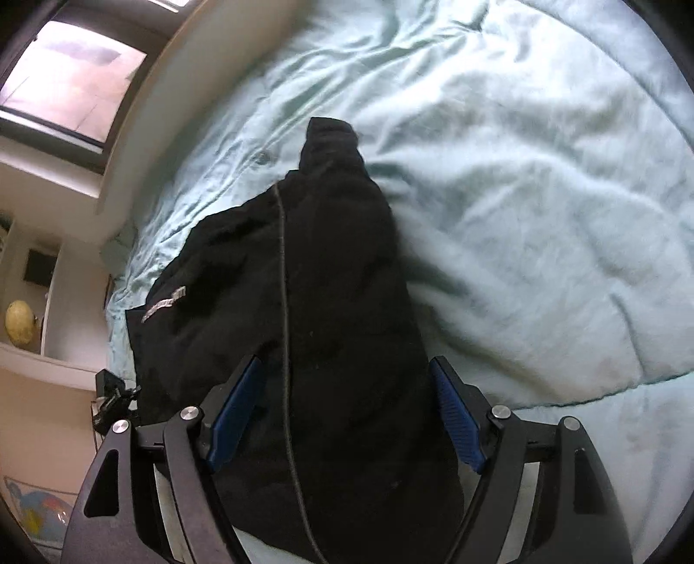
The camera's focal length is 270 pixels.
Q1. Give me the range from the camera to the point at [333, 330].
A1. Approximately 138 mm

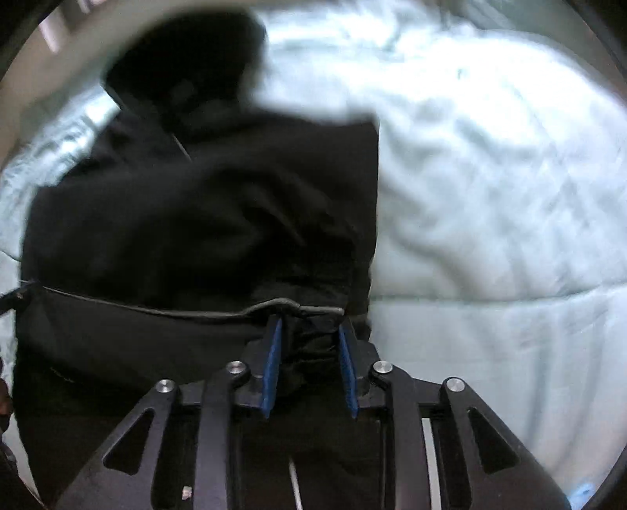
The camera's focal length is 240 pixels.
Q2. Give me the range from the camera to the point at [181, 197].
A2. Approximately 144 mm

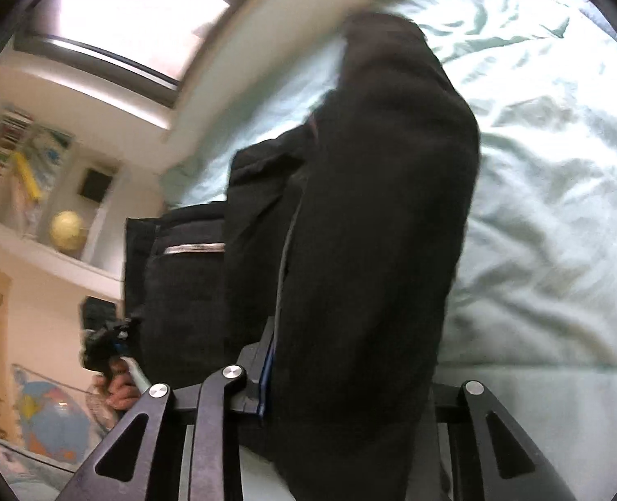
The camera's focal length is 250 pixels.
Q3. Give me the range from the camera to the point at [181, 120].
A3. Approximately 800 mm

